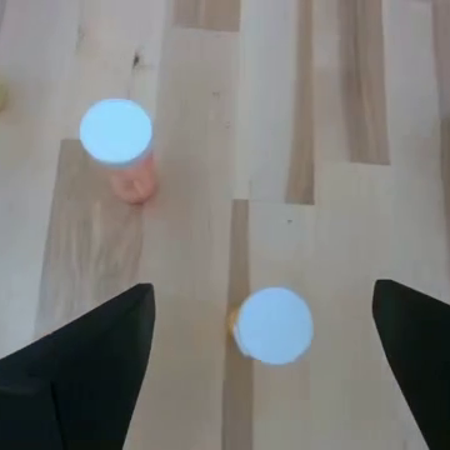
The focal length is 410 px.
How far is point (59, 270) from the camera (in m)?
0.20
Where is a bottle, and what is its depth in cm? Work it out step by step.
Position in the image: (116, 123)
Edges: (89, 154), (150, 148)
Span in the image = √((150 - 89)² + (154 - 148)²) = 61 px
Physical span ≈ 2.2 cm
Depth = focal length · physical span / span in the image = 410 · 2.2 / 61 = 14.8 cm
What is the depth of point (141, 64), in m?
0.22
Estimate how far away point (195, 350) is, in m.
0.20
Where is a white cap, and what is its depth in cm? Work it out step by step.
Position in the image: (273, 331)
Edges: (238, 311), (310, 340)
Span in the image = √((310 - 238)² + (340 - 311)²) = 78 px
Physical span ≈ 2.7 cm
Depth = focal length · physical span / span in the image = 410 · 2.7 / 78 = 14.2 cm
